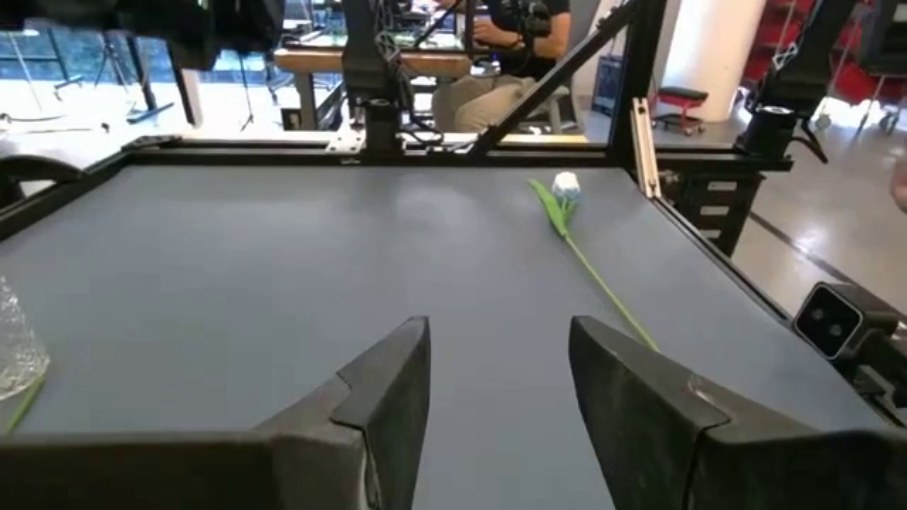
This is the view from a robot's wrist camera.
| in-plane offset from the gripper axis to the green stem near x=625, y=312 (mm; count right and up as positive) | +132, -121 |
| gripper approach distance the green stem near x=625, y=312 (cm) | 25.7 |
